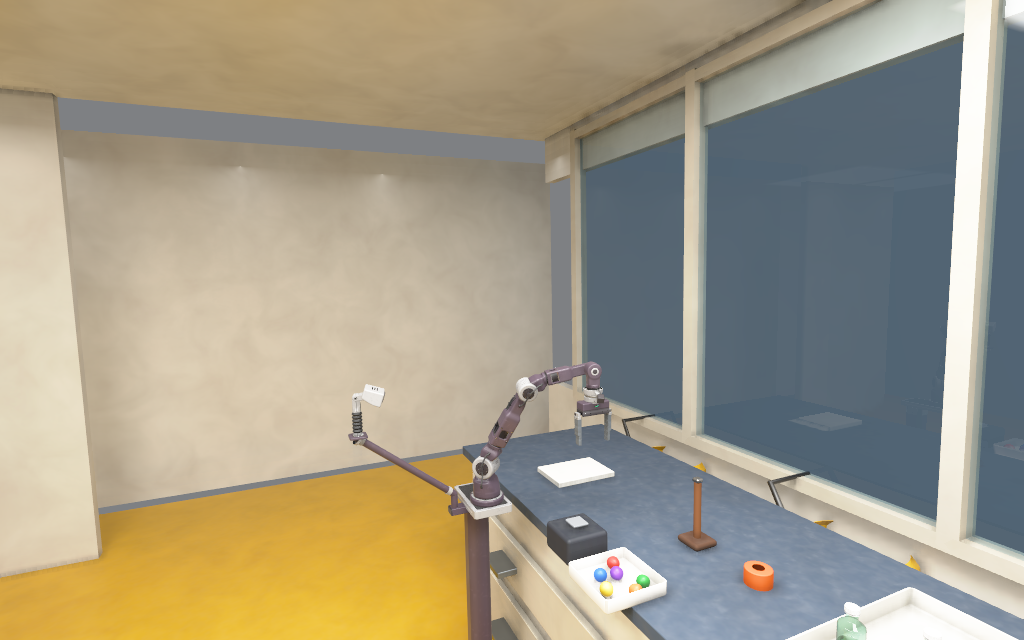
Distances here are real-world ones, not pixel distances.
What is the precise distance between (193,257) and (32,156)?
4.287 feet

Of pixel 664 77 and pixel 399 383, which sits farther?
pixel 399 383

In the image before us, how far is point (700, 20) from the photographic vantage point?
7.970ft

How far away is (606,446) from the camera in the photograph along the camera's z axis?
9.421 feet

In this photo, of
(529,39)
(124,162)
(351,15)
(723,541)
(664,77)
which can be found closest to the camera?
(723,541)

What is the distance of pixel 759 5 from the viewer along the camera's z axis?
2.302 meters

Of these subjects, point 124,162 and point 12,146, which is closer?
point 12,146

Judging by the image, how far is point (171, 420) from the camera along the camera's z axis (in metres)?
4.384

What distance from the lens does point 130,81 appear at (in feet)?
9.918

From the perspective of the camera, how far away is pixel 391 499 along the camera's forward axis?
4.267 meters

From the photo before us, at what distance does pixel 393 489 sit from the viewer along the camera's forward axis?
14.648 feet

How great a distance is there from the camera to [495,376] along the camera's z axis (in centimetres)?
555.4

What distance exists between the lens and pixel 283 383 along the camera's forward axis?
4.715 m

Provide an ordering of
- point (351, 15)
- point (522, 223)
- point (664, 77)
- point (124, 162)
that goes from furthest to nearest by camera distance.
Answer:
point (522, 223) > point (124, 162) > point (664, 77) > point (351, 15)

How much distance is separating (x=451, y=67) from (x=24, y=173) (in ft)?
8.845

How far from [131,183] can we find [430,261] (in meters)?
2.511

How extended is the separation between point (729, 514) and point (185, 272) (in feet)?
14.520

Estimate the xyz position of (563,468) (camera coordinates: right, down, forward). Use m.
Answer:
(0.249, 0.717, 2.500)

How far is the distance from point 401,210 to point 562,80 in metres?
2.354

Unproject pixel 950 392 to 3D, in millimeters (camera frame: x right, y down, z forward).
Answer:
(1521, 252, 1796)

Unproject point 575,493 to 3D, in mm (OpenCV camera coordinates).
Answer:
(279, 762, 2275)

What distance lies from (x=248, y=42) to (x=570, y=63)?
1665 millimetres

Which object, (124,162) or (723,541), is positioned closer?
(723,541)
